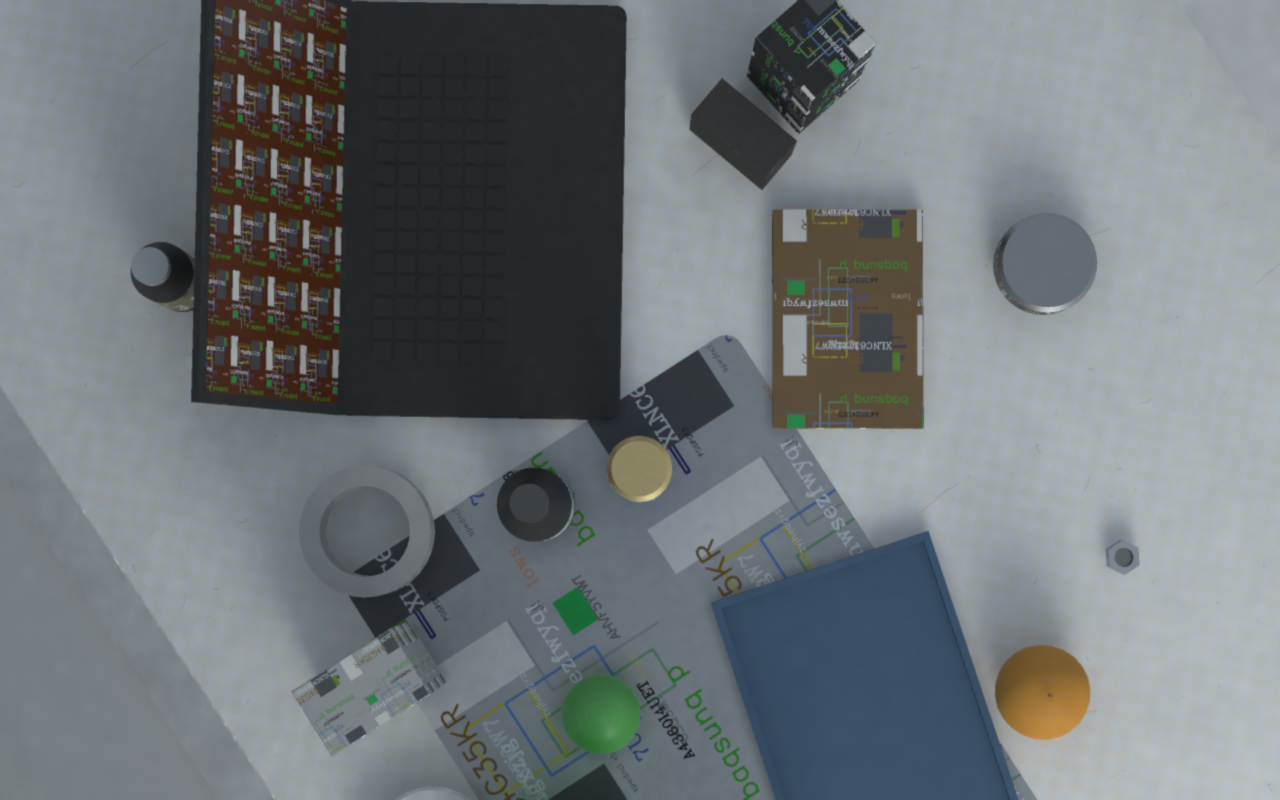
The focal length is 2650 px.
Range to the box at pixel (369, 687)? Round it. Answer: 2.1 m
How far into the scene is the spot at pixel (913, 337), counting from the camera? Round it. Answer: 2.3 m
Tell me the distance from the viewpoint to the spot at pixel (896, 405). Round it. Answer: 2.3 m
From this vantage point, how far off is the spot at pixel (907, 764)? Round it. Answer: 2.3 m
Distance between the box at pixel (369, 687) and the laptop at pixel (410, 208) please
Round it. Answer: 0.4 m
depth from camera for the laptop at pixel (410, 208)
Round it. Answer: 2.3 m
